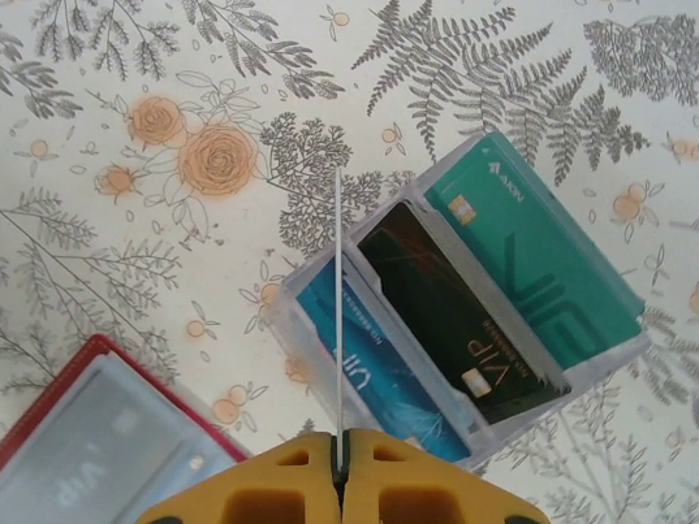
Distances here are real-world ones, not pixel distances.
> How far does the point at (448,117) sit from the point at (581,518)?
~20.6 cm
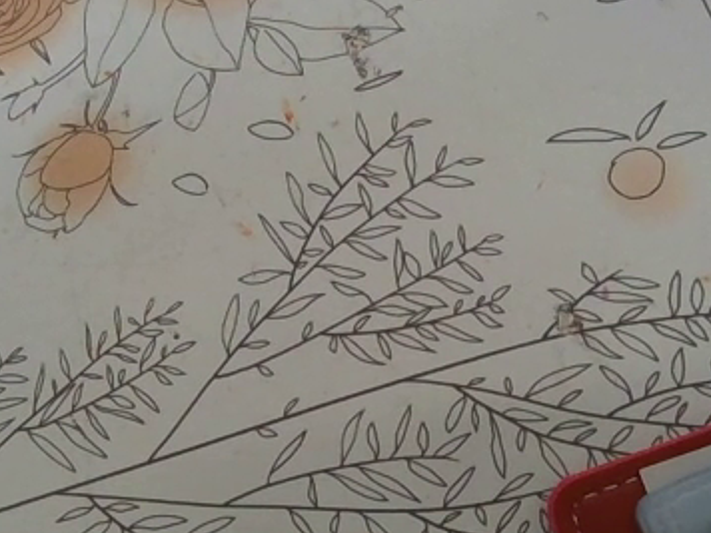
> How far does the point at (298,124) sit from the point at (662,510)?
~7.9 cm
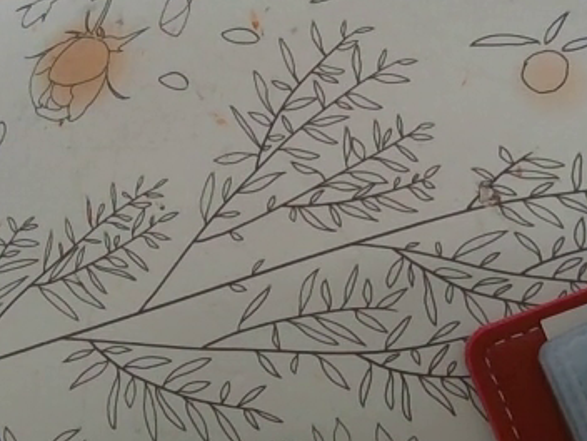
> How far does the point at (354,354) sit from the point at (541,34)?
~6.7 cm
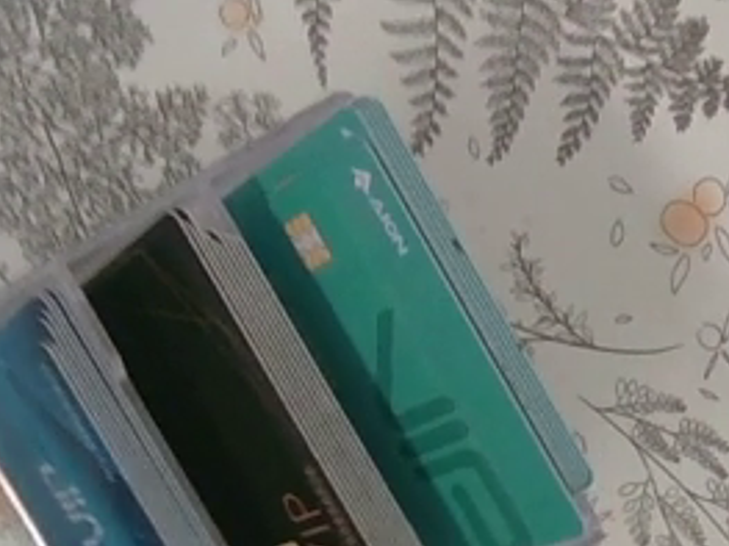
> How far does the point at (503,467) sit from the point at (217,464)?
~6.0 cm
